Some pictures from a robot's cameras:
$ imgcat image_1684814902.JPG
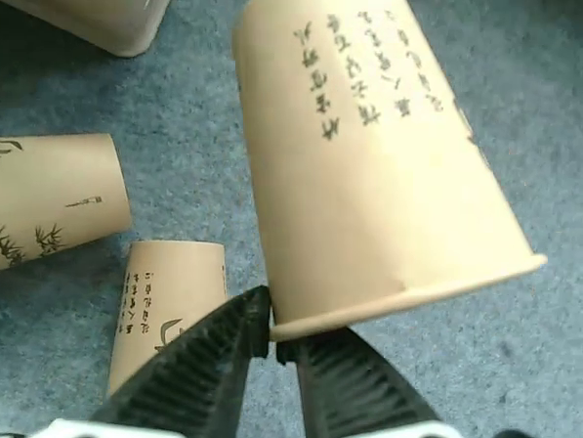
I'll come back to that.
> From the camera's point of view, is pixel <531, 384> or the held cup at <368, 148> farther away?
pixel <531, 384>
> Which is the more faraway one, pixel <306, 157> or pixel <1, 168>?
pixel <1, 168>
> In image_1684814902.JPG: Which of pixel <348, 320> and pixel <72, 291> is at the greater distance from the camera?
pixel <72, 291>
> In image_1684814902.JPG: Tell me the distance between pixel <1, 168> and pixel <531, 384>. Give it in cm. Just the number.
40
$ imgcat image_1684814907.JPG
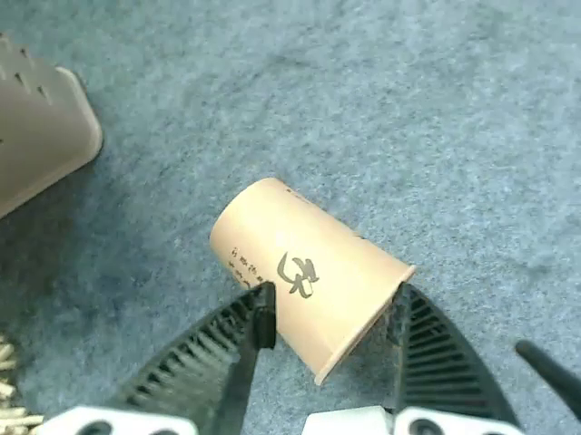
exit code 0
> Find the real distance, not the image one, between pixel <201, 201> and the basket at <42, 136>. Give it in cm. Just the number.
9
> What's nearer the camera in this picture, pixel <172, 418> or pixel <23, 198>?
pixel <172, 418>
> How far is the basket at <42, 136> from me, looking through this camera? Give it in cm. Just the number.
23
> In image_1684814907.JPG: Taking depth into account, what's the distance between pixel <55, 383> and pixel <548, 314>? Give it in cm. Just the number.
30
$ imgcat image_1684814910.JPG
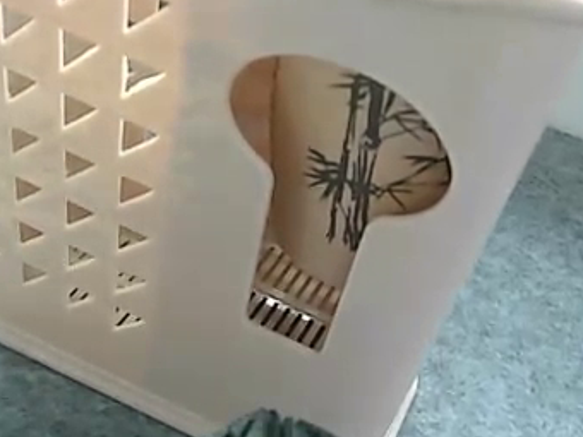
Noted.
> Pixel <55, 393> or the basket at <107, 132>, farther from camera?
pixel <55, 393>
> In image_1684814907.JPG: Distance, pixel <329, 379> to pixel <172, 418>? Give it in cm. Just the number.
17
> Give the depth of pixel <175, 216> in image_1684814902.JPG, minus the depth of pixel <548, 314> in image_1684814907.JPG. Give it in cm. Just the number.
6
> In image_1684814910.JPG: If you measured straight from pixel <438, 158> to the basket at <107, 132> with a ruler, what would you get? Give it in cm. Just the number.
8
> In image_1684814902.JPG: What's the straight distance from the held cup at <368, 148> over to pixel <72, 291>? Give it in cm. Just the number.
23
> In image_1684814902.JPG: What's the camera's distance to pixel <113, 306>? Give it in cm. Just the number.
27
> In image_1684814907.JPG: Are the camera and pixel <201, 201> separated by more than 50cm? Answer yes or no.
No.
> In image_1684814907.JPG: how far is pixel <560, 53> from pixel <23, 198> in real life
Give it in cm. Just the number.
34
